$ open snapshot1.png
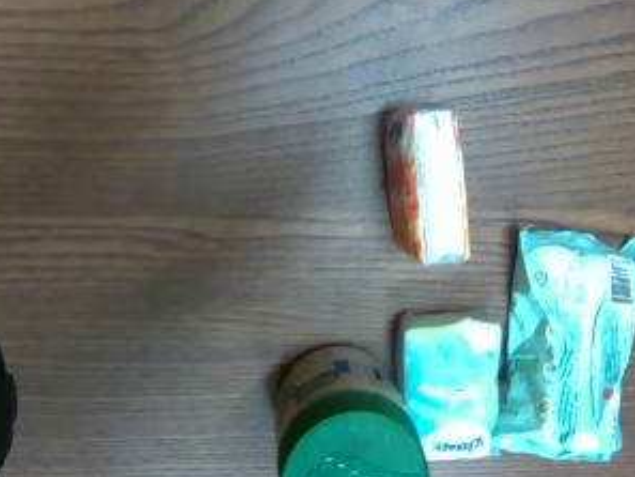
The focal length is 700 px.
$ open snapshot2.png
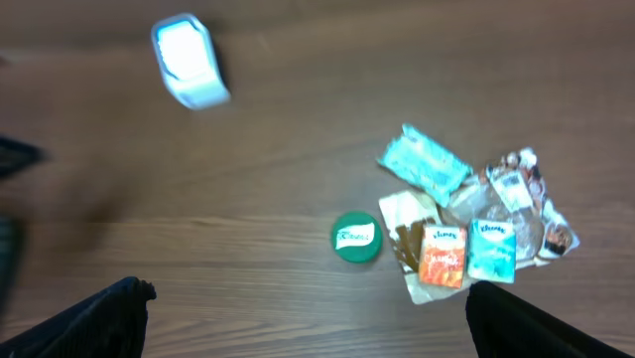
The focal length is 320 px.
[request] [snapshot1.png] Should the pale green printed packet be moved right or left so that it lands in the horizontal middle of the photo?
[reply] Left.
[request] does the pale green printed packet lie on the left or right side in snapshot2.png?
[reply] Right.
